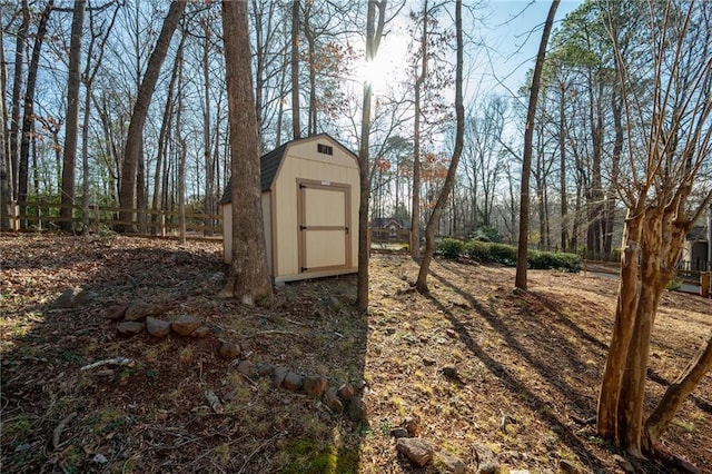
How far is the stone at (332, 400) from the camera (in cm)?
245.1
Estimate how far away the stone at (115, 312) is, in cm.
283.2
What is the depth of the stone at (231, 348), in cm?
265.0
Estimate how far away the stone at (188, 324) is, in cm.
271.9
